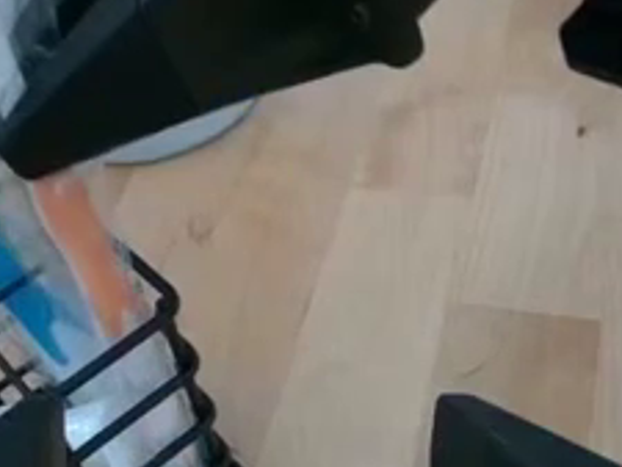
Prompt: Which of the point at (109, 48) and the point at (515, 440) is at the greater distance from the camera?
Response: The point at (109, 48)

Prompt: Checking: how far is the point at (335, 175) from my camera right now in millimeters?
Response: 366 mm

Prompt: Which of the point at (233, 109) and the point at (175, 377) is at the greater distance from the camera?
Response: The point at (233, 109)

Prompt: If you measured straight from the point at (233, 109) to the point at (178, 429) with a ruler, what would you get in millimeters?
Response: 197 mm

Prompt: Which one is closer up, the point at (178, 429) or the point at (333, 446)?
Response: The point at (178, 429)

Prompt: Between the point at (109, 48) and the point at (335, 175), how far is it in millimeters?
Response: 210 mm

